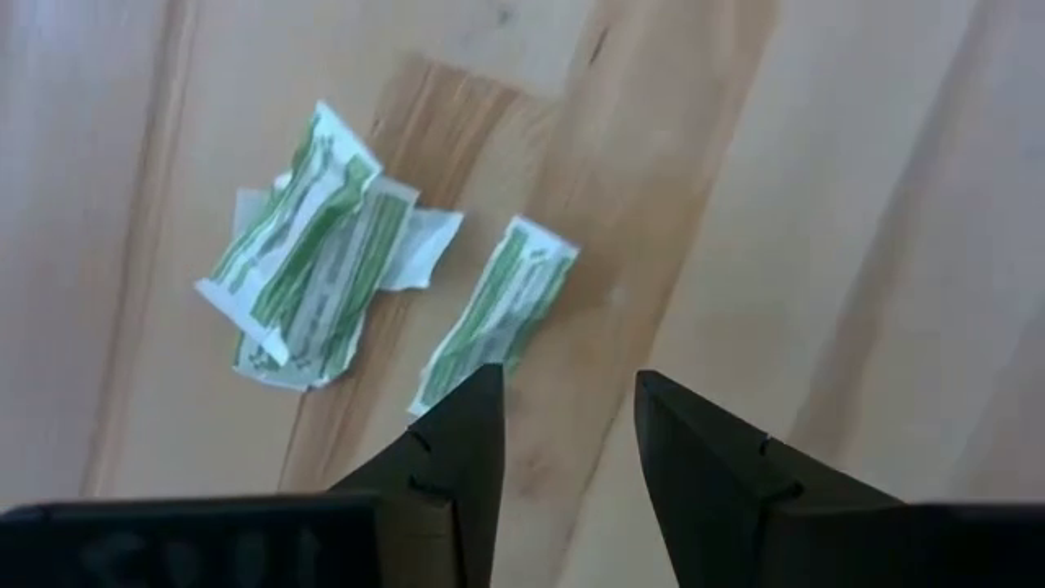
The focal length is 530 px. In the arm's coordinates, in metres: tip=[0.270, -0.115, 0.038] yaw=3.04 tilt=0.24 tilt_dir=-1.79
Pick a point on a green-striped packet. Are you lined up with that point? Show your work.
Green-striped packet: pixel (534, 255)
Spot straight below the gripper: (562, 357)
Offset right in the picture ≈ -0.008 m
Offset up in the picture ≈ 0.027 m
Picture right, in the arm's axes = (cos(yaw), sin(yaw)) = (cos(3.04), sin(3.04)) = (-0.995, 0.101)
Picture up, in the arm's axes = (-sin(yaw), cos(yaw)) = (-0.101, -0.995)
Move = offset right × picture right + offset up × picture up = -0.008 × (-0.995, 0.101) + 0.027 × (-0.101, -0.995) = (0.005, -0.028) m
New position = tip + move = (0.270, -0.115) + (0.005, -0.028) = (0.275, -0.143) m
Distance to move = √(0.005² + (-0.028)²) = 0.028 m
Lined up (within 0.02 m)? 0.028 ≥ 0.02, so no
